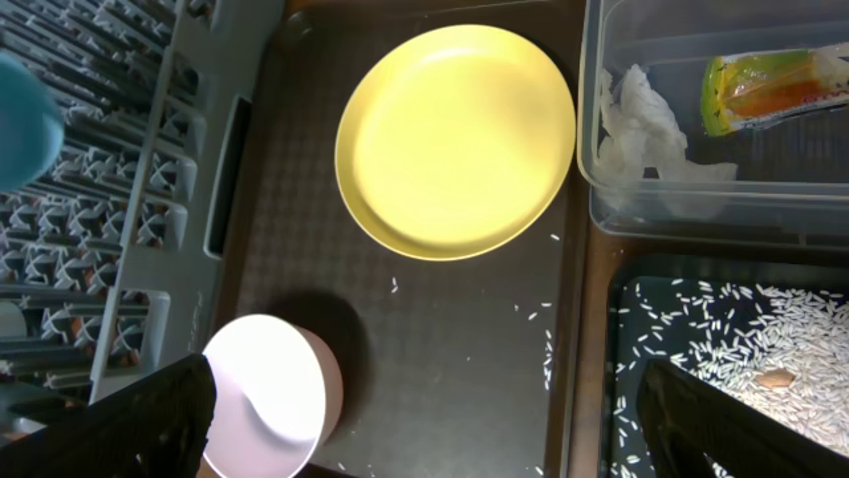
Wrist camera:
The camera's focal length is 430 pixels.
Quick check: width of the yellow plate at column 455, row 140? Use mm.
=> Close to 189 mm.
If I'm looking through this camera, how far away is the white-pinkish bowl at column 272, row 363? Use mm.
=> I'd estimate 350 mm.
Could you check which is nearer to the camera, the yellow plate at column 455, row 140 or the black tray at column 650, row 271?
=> Pretty sure it's the black tray.
